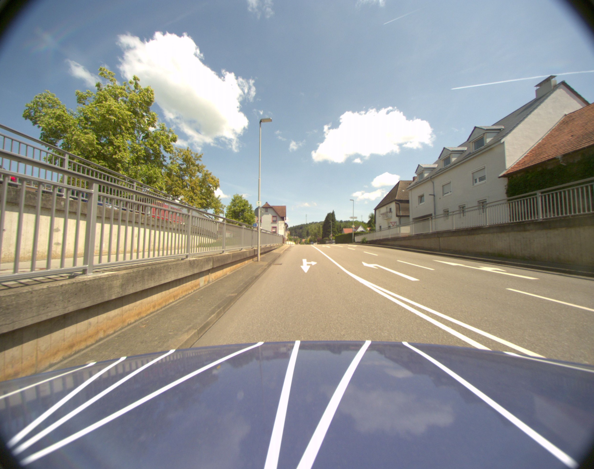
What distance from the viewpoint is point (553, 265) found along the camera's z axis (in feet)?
26.9

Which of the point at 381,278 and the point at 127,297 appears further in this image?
the point at 381,278

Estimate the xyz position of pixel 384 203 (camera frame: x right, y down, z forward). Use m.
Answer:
(15.84, -6.14, 38.26)

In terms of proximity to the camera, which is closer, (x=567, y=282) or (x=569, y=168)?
(x=567, y=282)

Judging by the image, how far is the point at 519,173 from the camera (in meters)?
15.3

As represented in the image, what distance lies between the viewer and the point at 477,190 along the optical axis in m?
19.2

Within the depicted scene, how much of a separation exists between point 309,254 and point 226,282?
11.7 m

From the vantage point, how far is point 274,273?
965 centimetres

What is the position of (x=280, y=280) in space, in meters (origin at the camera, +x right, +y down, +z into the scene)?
(-0.68, 1.66, 7.98)

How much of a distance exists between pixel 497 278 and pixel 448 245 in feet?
25.5

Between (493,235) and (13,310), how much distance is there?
15449mm

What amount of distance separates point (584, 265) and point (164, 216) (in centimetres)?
1316

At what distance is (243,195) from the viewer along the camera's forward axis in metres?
36.7

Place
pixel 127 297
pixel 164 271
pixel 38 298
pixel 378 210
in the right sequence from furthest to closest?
1. pixel 378 210
2. pixel 164 271
3. pixel 127 297
4. pixel 38 298

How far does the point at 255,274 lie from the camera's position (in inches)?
332

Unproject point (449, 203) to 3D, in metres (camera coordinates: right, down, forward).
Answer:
(16.39, -3.65, 22.59)

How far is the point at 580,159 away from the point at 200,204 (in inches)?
1096

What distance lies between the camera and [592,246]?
7079mm

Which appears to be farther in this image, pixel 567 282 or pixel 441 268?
pixel 441 268

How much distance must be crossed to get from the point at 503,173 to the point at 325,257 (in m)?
15.8

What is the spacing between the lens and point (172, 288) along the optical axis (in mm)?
4321

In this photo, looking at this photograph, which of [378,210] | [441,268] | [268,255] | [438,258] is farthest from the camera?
[378,210]

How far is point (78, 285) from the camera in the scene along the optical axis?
2977 millimetres
